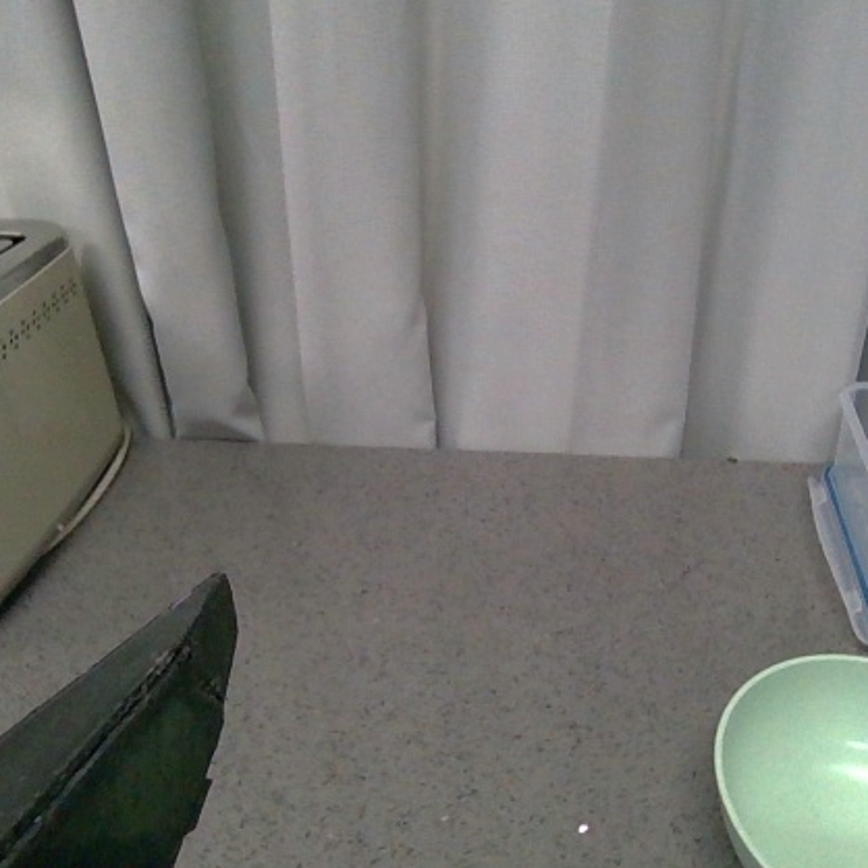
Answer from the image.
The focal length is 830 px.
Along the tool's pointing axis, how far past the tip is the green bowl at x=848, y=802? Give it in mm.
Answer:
About 165 millimeters.
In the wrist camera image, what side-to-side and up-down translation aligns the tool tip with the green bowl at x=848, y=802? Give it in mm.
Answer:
Approximately 159 millimeters right and 282 millimeters down.
